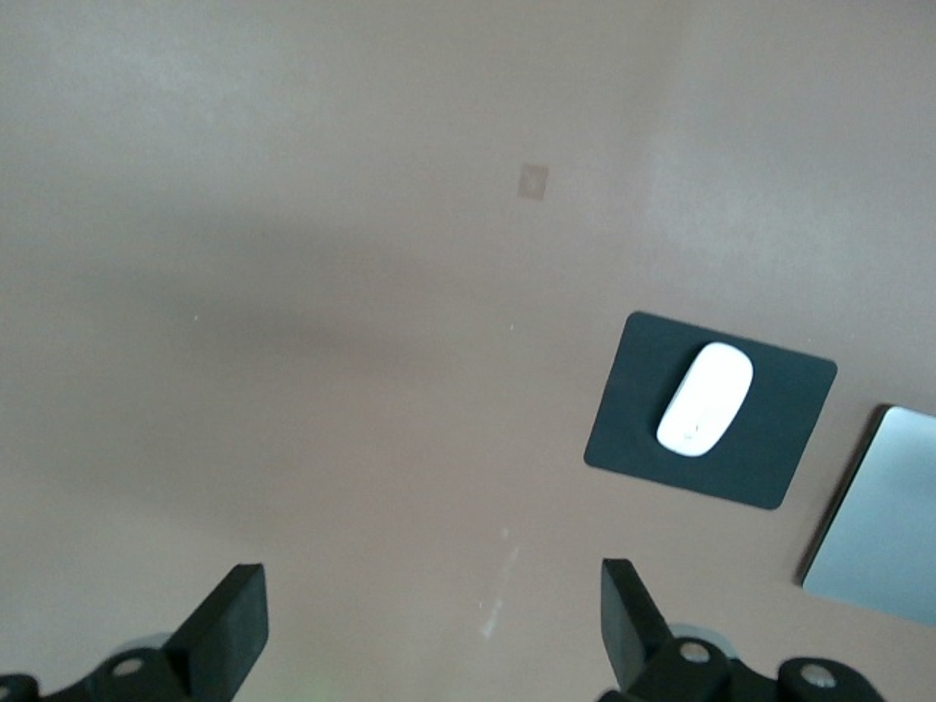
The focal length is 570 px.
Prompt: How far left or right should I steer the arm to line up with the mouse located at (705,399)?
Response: 8.9 in to the right

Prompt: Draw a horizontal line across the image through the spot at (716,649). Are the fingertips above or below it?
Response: above

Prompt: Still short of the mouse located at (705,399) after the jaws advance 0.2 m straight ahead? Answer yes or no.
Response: yes

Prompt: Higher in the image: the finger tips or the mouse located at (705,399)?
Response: the mouse located at (705,399)

